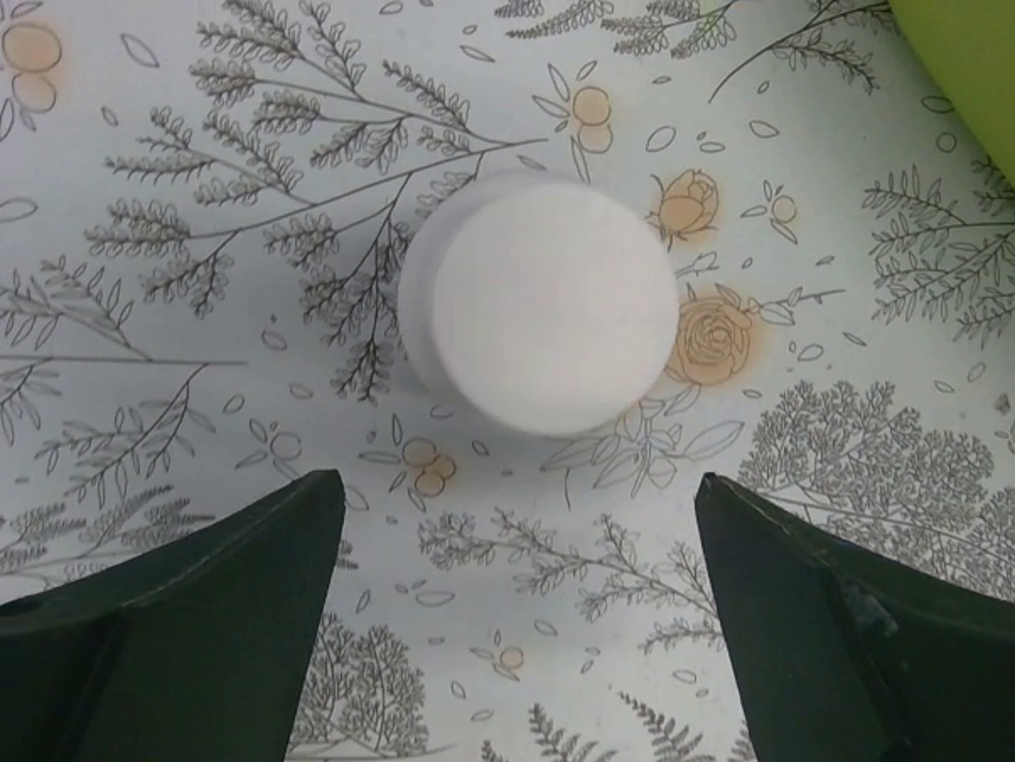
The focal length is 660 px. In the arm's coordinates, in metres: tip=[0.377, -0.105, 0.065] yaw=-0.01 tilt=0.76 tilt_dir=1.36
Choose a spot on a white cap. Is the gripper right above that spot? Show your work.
White cap: pixel (537, 295)
Spot straight below the gripper: (493, 451)
Gap right in the image ~ -0.005 m (measured in the arm's xy plane; from this camera angle, the point appears right of the landing spot)
Gap up in the image ~ 0.041 m
Image right, in the arm's axes = (cos(yaw), sin(yaw)) = (cos(-0.01), sin(-0.01)) = (1.000, -0.010)
Image up, in the arm's axes = (-sin(yaw), cos(yaw)) = (0.010, 1.000)
Move = gap right * image right + gap up * image up = -0.005 * (1.000, -0.010) + 0.041 * (0.010, 1.000) = (-0.005, 0.041) m
Target = tip + move = (0.377, -0.105) + (-0.005, 0.041) = (0.372, -0.064) m
Length of the move = sqrt((-0.005)**2 + 0.041**2) = 0.041 m
Lined up (within 0.02 m)? 0.041 >= 0.02, so no
